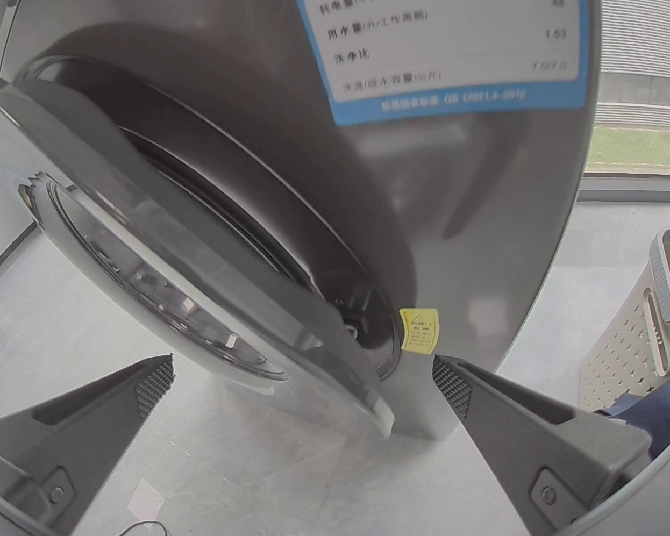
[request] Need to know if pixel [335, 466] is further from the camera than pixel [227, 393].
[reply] No
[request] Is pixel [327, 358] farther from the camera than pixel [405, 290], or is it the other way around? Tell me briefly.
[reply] The more distant is pixel [405, 290].
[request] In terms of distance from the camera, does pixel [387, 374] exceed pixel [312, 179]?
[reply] Yes
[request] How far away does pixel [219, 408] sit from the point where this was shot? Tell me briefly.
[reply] Roughly 25.0 inches.
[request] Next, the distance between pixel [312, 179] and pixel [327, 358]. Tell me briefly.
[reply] I'd say 2.3 inches.
